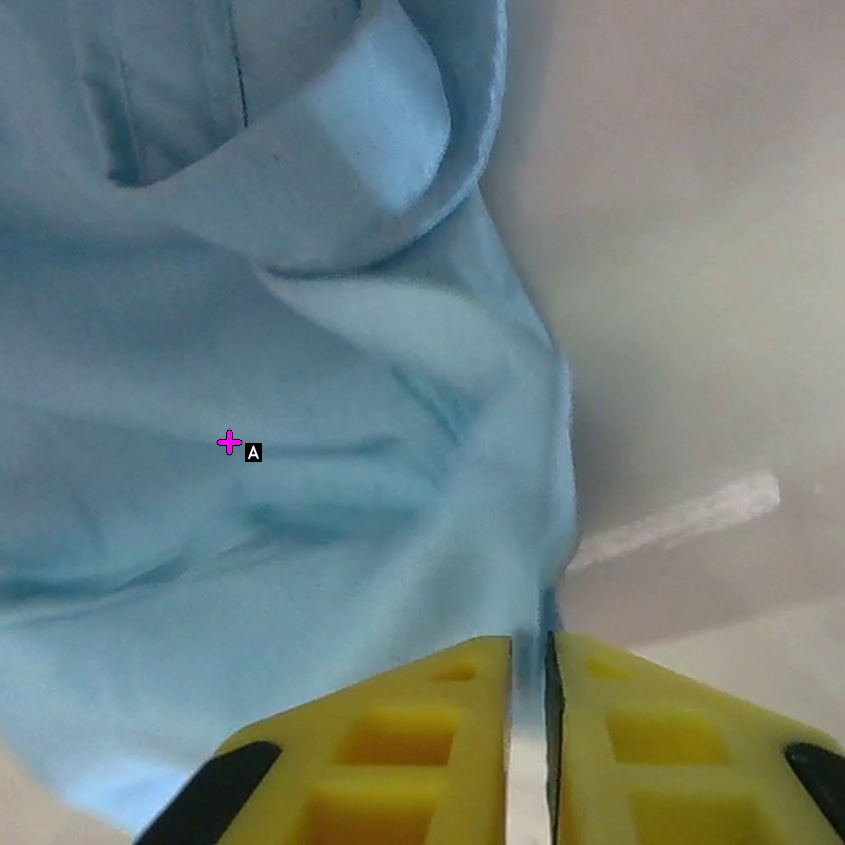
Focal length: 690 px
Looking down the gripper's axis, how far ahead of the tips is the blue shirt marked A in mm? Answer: 137
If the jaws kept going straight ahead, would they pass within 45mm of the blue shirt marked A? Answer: no
